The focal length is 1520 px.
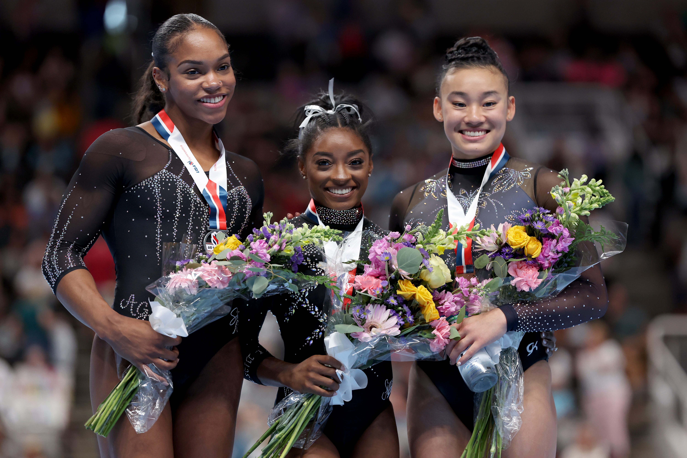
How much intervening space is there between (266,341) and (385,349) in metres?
7.58

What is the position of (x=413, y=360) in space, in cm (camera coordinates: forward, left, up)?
(475, -22, -41)

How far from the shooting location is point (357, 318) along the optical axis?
14.4 ft

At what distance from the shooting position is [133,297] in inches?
181

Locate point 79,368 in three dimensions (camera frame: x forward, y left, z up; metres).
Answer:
(13.90, 2.41, -1.28)

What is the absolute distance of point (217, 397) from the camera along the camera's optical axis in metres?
4.70

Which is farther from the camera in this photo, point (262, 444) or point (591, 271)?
point (262, 444)

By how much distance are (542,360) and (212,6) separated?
1432 centimetres

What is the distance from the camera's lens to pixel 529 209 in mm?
4973

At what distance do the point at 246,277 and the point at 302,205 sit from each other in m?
9.96

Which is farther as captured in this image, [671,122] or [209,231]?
[671,122]

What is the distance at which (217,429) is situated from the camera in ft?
15.2

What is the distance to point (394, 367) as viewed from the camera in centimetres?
1241

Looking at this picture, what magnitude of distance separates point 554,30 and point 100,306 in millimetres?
15183

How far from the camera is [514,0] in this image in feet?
65.2

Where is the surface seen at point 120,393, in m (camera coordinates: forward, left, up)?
(4.40, 0.64, -0.48)

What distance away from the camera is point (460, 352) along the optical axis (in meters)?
4.42

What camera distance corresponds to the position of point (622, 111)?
17406mm

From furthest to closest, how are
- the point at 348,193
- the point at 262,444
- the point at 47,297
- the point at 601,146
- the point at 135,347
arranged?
the point at 601,146
the point at 47,297
the point at 262,444
the point at 348,193
the point at 135,347

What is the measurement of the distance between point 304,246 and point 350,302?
0.58m

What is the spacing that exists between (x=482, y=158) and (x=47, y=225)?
33.4ft

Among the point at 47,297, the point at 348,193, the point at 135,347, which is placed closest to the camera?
the point at 135,347
